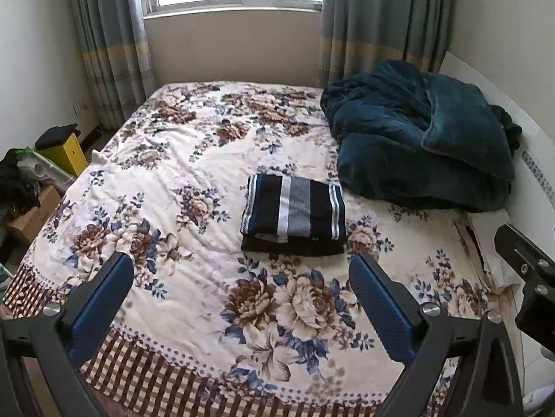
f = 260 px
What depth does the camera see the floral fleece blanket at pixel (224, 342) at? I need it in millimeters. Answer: 515 mm
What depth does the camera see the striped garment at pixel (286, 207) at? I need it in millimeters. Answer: 806 mm
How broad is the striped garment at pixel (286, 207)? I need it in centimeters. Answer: 32 cm
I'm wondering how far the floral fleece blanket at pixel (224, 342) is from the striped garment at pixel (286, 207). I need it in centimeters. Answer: 45 cm
